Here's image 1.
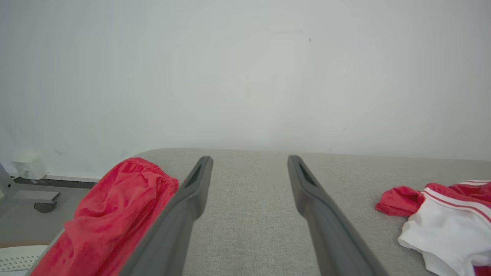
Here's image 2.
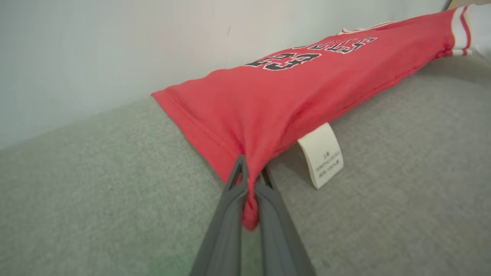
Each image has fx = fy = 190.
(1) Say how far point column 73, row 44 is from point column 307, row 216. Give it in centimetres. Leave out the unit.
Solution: 38.5
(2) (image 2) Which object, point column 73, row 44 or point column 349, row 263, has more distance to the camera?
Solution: point column 73, row 44
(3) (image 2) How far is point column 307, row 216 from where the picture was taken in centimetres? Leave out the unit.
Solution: 10.2
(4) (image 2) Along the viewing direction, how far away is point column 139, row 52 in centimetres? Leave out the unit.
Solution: 32.6
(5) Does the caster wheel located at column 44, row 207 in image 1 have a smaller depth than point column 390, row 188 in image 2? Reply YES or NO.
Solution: NO
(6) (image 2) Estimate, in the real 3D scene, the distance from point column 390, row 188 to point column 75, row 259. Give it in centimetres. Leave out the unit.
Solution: 18.8
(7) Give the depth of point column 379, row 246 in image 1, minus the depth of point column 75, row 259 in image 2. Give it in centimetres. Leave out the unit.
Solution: 12.7
